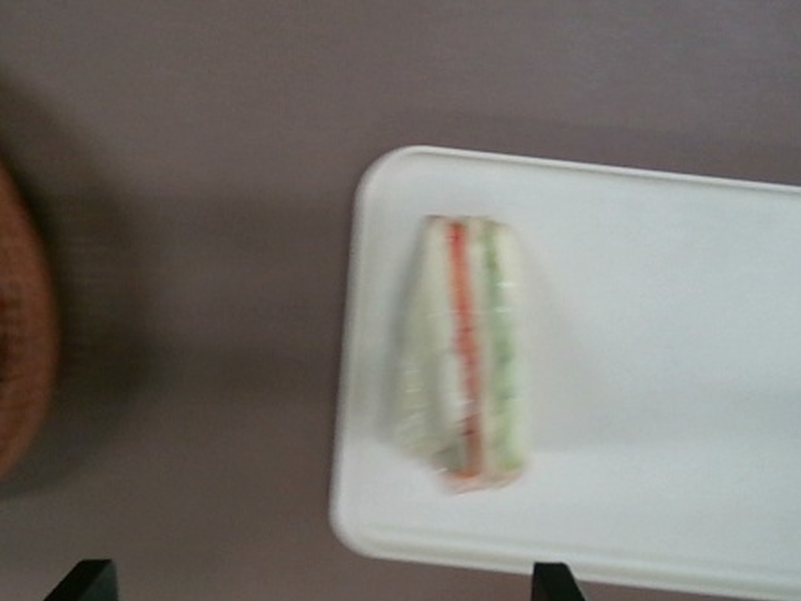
- Sideways move to line up with the tray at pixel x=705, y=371, please.
- 208 millimeters right.
